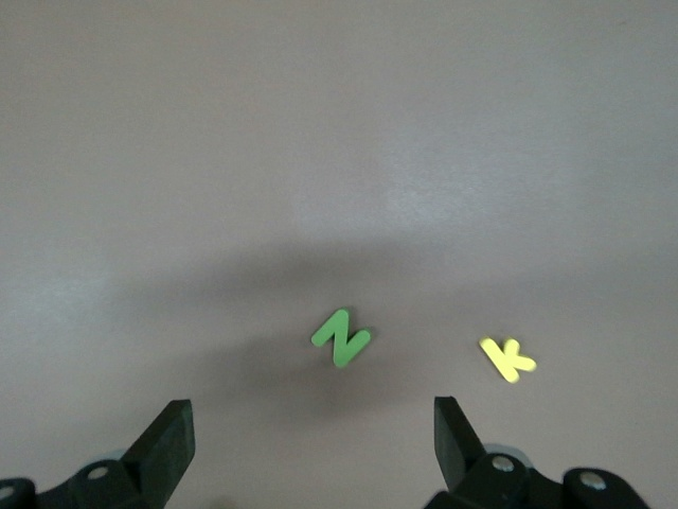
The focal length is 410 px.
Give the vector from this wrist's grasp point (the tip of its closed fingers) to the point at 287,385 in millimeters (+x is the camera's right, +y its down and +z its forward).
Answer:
(-27, 31, 125)

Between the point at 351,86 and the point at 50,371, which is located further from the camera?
the point at 50,371

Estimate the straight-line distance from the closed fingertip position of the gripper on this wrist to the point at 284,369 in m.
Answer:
0.129

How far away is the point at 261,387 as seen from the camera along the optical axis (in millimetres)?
290

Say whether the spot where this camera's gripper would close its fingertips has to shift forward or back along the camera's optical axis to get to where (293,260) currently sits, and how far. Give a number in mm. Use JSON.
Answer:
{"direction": "forward", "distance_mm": 120}

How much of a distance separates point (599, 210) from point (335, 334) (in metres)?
0.194

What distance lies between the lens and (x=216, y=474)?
294mm

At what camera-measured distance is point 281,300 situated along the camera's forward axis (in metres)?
0.286

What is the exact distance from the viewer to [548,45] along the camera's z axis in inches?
10.50

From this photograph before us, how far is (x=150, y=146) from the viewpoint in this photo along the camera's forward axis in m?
0.286

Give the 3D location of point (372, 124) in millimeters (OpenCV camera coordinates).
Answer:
(21, -89, 276)

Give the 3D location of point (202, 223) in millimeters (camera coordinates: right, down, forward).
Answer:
(-97, -23, 286)

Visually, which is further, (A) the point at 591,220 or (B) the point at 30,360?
(B) the point at 30,360

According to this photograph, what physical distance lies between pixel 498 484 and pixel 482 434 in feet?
0.679

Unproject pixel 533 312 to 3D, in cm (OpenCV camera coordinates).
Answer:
(13.0, 3.8, 27.6)

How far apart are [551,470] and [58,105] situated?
1.409 feet

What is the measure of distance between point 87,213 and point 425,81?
0.254 meters

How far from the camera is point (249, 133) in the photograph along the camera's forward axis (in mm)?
281

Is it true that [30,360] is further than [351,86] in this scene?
Yes

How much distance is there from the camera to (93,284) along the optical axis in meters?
0.293

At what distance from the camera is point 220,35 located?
279mm

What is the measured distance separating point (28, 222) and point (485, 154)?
32.7 centimetres

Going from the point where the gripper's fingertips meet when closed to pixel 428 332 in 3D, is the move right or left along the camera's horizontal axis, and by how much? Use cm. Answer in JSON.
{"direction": "right", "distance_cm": 7.1}

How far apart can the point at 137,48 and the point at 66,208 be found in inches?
4.87

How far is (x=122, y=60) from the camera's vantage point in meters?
0.284
